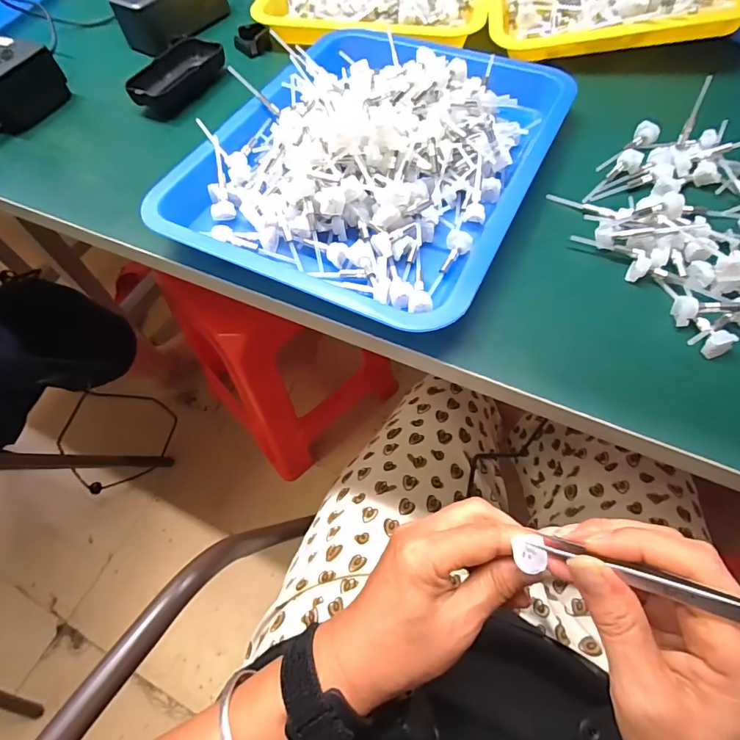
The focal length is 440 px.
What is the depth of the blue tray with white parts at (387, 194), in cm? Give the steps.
Edges: (203, 128), (500, 246)
Physical size ≈ 26.3 cm
Size in the image = √((500 - 203)² + (246 - 128)²) = 320 px
Distance from the camera = focal length · physical size / size in the image = 440 · 26.3 / 320 = 36.2 cm
